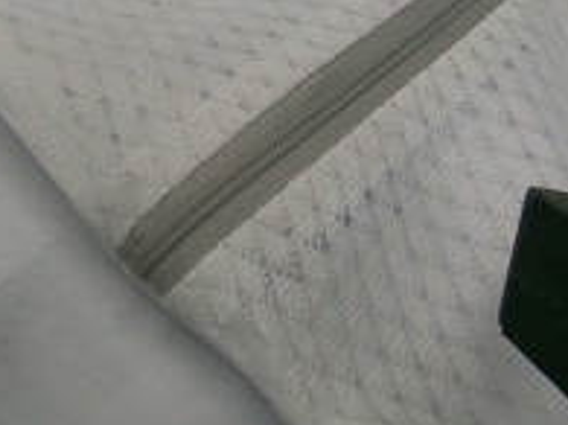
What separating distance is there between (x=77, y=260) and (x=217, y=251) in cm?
2.6

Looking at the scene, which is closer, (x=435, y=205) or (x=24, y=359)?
(x=24, y=359)

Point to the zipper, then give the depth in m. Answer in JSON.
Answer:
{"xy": [383, 59], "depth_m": 0.144}

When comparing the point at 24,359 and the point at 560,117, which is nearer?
the point at 24,359

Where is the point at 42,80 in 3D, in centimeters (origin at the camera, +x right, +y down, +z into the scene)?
(-5.0, -2.8, 12.6)

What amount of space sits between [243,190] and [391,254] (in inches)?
1.22

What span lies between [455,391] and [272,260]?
0.040 metres

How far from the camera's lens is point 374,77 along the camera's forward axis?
0.464 ft

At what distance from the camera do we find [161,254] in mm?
114

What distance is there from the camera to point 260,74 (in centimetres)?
13.6

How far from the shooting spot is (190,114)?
0.421ft

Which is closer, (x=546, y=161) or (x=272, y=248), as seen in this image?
(x=272, y=248)

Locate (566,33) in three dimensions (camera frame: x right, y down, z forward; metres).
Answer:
(0.064, -0.042, 0.159)

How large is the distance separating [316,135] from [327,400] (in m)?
0.052

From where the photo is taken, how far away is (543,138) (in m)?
0.144

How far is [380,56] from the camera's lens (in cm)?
14.4

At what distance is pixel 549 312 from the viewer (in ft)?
0.306

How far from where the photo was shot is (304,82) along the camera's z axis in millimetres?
137
